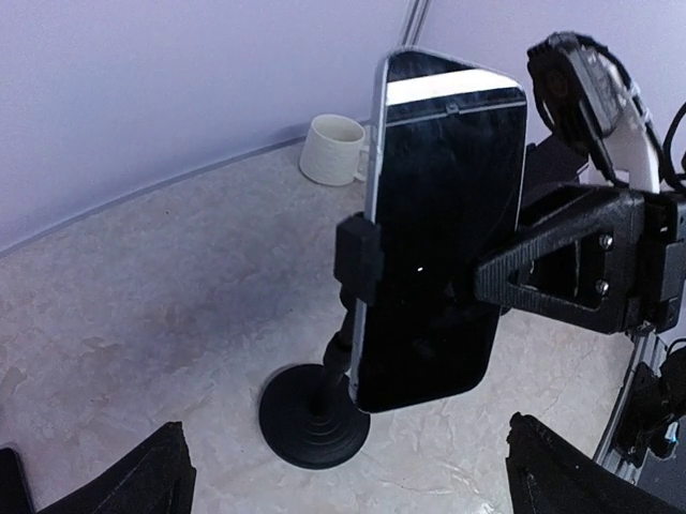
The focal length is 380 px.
The spot at pixel (656, 211) is at a depth of 12.8 centimetres.
In this image, the depth of the spot at pixel (77, 460) is roughly 26.3 centimetres.
The range from the camera to the spot at pixel (359, 278) is 12.9 centimetres.
The spot at pixel (391, 348) appears at a camera distance of 14.4 centimetres.
Depth comparison of the spot at pixel (354, 242) and the spot at pixel (321, 452): the farther is the spot at pixel (321, 452).
From the spot at pixel (354, 242) to the spot at pixel (656, 211) it is 13.8 centimetres.
The spot at pixel (259, 137) has a depth from the camera of 65.5 centimetres.
